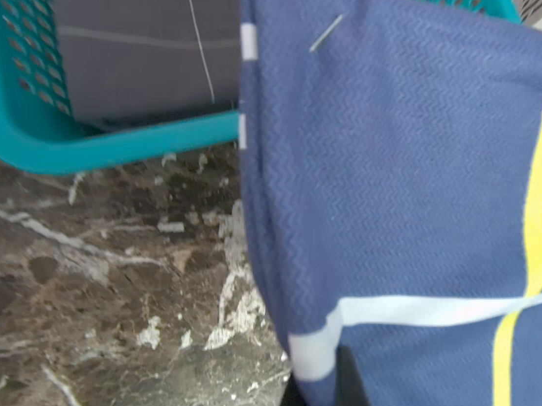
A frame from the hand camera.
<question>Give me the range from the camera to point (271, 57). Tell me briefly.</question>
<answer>7.4 cm or so.</answer>
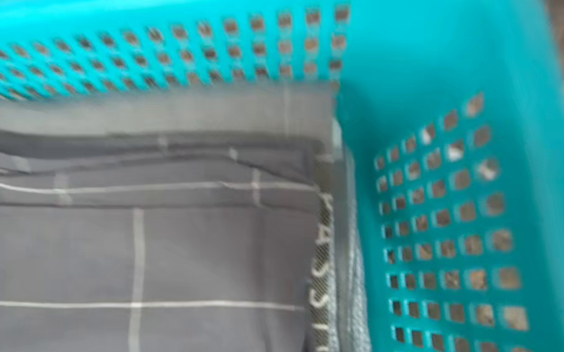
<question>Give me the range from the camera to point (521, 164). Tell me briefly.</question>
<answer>14.4 cm or so.</answer>
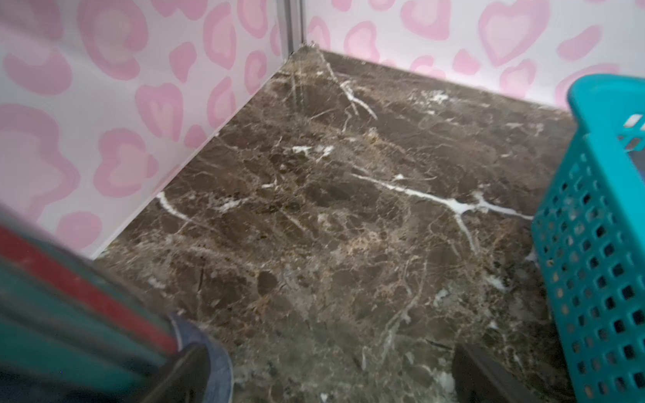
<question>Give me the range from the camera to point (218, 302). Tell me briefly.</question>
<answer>18.6 cm or so.</answer>
